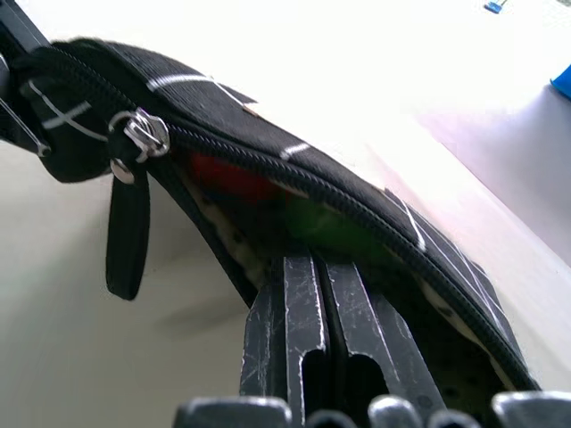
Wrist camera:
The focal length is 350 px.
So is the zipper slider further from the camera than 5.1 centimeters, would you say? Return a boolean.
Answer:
true
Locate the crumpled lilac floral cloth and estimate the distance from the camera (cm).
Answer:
I can't tell, because I don't see any crumpled lilac floral cloth.
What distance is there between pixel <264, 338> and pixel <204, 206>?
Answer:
roughly 4.9 centimeters
